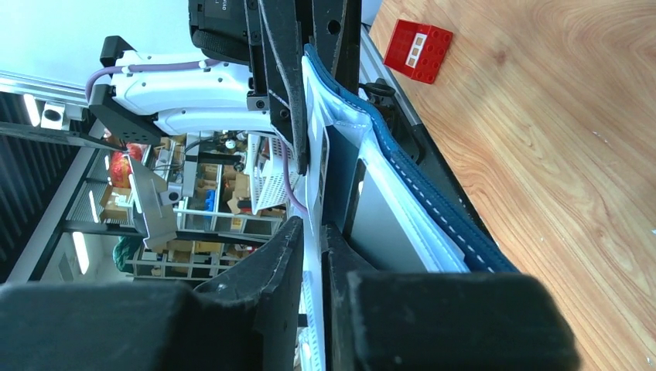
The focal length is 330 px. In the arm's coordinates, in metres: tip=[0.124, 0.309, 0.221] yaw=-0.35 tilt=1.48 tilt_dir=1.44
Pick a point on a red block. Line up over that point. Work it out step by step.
Red block: pixel (420, 42)
Where the gripper would land: (604, 260)
Error right in the picture ≈ -0.091 m
Error up in the picture ≈ 0.285 m
Picture right, in the arm's axes = (cos(yaw), sin(yaw)) = (cos(-0.35), sin(-0.35)) = (0.939, -0.343)
Picture up, in the arm's axes = (-sin(yaw), cos(yaw)) = (0.343, 0.939)
Move = error right · picture right + error up · picture up = -0.091 · (0.939, -0.343) + 0.285 · (0.343, 0.939) = (0.012, 0.299) m
New position = tip + move = (0.124, 0.309) + (0.012, 0.299) = (0.136, 0.608) m
Length of the move = √(0.012² + 0.299²) = 0.299 m
Lined up before moving (within 0.02 m)? 0.299 ≥ 0.02, so no
